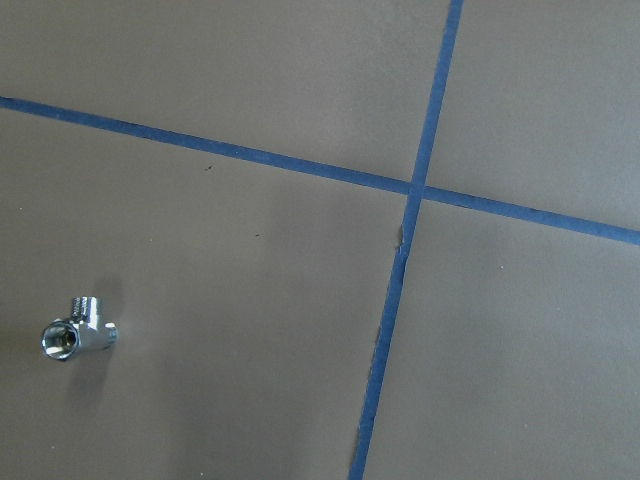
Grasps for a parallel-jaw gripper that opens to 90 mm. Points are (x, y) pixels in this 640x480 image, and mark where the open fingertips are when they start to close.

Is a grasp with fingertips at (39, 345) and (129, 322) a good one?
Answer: Yes

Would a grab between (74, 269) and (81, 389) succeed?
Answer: Yes

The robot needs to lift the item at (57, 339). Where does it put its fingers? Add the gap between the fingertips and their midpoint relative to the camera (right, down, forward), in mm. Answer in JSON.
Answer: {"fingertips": [[39, 338], [129, 322]], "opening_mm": 64, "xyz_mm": [-163, 64, 318]}

